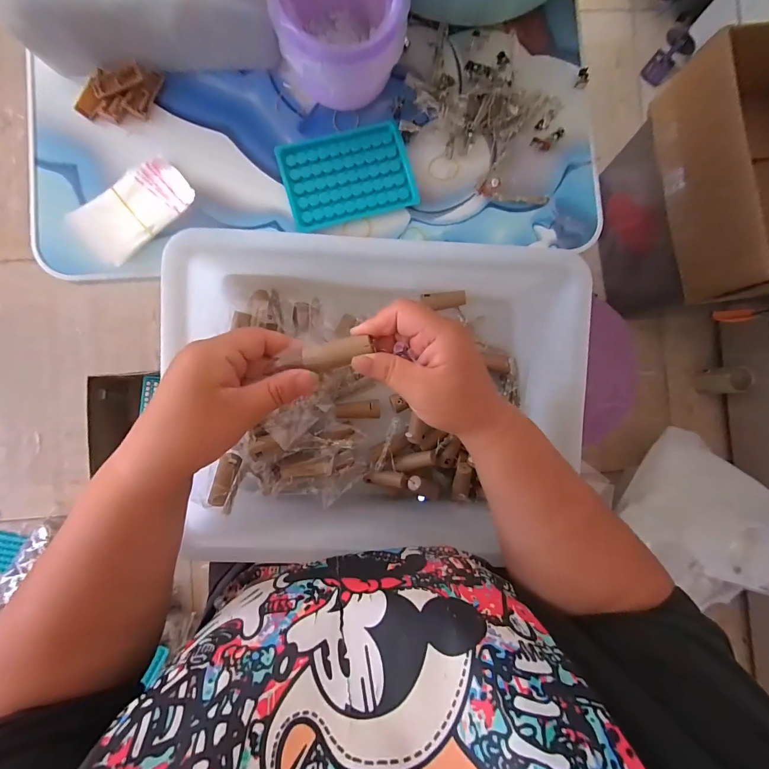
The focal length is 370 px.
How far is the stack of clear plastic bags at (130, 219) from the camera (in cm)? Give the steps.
Endpoints: (84, 247), (181, 173)
Physical size ≈ 12.2 cm
Size in the image = √((181 − 84)² + (247 − 173)²) = 122 px
Distance = focal length × physical size / size in the image = 370 × 12.2 / 122 = 37.0 cm
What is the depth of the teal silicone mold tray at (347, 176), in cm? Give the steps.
Endpoints: (285, 192), (409, 159)
Physical size ≈ 13.5 cm
Size in the image = √((409 − 285)² + (192 − 159)²) = 128 px
Distance = focal length × physical size / size in the image = 370 × 13.5 / 128 = 39.0 cm
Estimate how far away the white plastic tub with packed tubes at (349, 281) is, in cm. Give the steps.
Endpoints: (159, 361), (588, 361)
Physical size ≈ 42.7 cm
Size in the image = 588 − 159 = 429 px
Distance = focal length × physical size / size in the image = 370 × 42.7 / 429 = 36.8 cm
